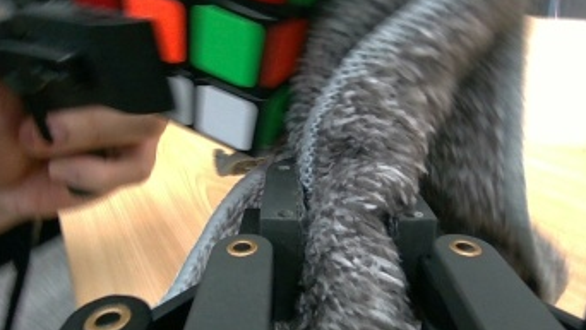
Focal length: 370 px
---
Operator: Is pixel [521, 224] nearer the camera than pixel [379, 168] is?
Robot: No
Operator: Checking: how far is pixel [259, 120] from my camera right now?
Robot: Roughly 118 mm from the viewpoint.
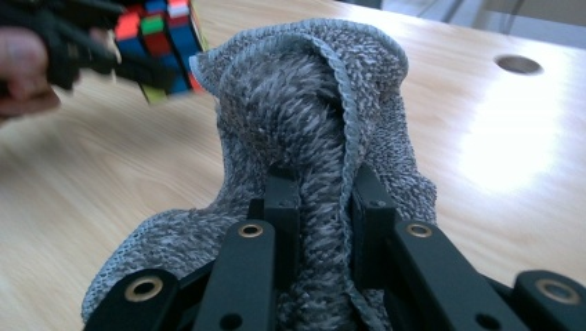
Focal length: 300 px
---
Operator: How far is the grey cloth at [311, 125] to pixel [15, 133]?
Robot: Around 365 mm.
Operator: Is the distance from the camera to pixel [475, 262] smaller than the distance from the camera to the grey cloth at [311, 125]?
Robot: No
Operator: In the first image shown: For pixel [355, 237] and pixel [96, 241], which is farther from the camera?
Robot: Pixel [96, 241] is further.
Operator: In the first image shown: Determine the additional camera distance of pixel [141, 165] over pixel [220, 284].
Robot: 129 mm farther.
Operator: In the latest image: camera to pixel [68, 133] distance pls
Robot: The depth is 305 mm.
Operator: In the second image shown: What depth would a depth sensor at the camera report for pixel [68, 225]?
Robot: Roughly 227 mm.
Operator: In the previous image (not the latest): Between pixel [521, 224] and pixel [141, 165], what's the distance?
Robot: Somewhere around 167 mm.
